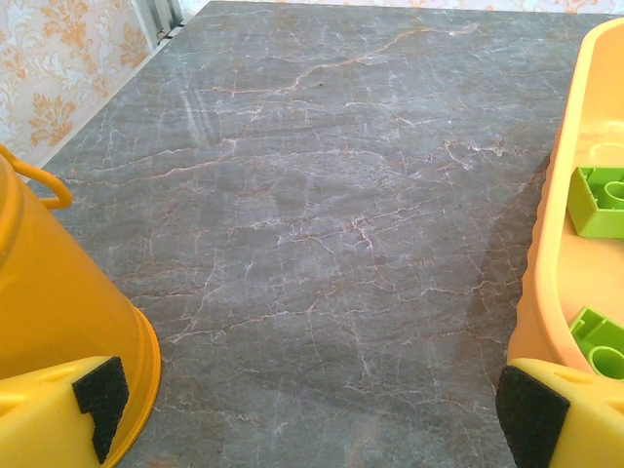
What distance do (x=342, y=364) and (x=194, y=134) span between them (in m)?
0.19

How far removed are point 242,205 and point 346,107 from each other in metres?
0.12

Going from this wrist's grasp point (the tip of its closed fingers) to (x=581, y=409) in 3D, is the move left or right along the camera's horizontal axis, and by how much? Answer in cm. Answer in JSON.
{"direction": "right", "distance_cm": 4.7}

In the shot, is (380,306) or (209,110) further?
(209,110)

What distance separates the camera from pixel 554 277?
0.11 meters

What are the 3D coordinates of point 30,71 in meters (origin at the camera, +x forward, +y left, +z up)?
(0.316, 0.230, 0.136)

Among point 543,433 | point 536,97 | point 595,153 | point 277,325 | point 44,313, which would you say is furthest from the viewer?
point 536,97

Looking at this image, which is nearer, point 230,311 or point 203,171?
point 230,311

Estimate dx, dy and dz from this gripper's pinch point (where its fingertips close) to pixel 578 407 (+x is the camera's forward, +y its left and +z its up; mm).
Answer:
(-26, -47, 4)

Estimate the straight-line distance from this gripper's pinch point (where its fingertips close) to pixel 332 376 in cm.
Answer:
7.2

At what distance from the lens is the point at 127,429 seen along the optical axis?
0.14 metres

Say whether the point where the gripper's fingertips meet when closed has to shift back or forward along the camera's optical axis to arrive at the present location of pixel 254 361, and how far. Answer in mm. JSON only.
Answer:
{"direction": "forward", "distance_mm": 74}

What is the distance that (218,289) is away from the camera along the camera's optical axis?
0.19 metres

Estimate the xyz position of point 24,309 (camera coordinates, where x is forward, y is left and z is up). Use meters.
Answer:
(0.095, 0.070, -0.019)

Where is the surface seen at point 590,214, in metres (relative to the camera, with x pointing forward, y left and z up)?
(0.180, -0.134, 0.010)

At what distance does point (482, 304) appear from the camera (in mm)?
177

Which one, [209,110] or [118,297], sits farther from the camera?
[209,110]

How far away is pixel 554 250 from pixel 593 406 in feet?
0.20

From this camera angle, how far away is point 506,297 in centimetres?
17.8

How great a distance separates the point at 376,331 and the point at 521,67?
25.9cm

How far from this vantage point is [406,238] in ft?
0.67

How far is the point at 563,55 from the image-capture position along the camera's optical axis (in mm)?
310

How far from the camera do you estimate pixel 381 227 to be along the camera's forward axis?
209 mm

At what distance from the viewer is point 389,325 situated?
17.3 cm

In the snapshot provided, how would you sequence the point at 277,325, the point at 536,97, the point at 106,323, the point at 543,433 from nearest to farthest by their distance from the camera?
the point at 543,433, the point at 106,323, the point at 277,325, the point at 536,97

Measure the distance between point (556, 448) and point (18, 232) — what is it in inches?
5.08

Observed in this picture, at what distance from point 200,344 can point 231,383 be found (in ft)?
0.08
